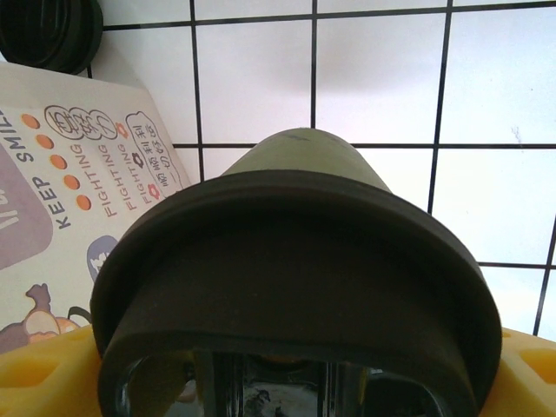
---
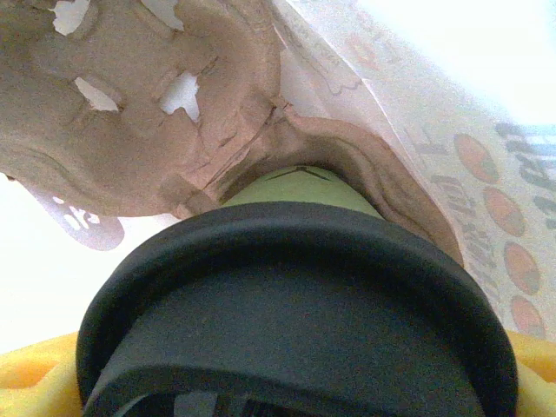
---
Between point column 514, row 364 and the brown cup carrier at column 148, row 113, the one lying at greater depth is the brown cup carrier at column 148, row 113.
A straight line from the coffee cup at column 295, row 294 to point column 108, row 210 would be 12.3 cm long.
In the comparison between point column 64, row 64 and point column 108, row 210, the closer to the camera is point column 64, row 64.
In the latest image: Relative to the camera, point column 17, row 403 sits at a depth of 5.5 cm.
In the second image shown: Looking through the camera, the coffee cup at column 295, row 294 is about 5.2 cm away.
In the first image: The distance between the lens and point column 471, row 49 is 25.7 cm.
